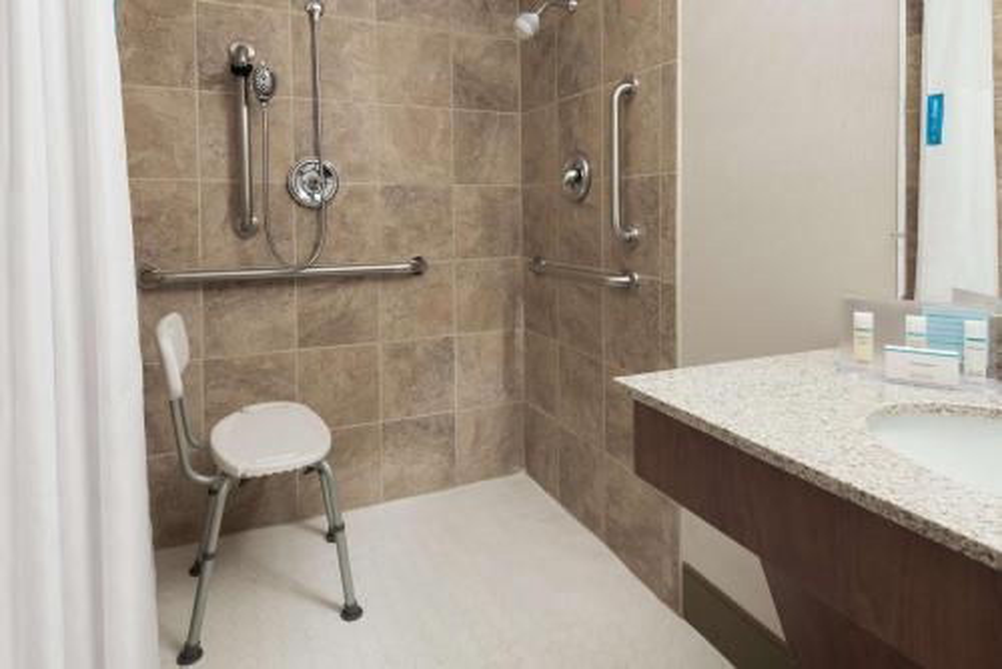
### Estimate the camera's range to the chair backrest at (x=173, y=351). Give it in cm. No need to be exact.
246 cm

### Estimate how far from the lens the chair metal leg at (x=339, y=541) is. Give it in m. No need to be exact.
2.52 m

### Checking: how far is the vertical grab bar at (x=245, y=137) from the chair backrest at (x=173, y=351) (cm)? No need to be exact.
77 cm

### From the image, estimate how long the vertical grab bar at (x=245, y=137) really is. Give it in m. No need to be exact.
0.60 m

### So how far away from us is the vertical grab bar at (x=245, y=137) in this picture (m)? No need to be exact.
2.83 m

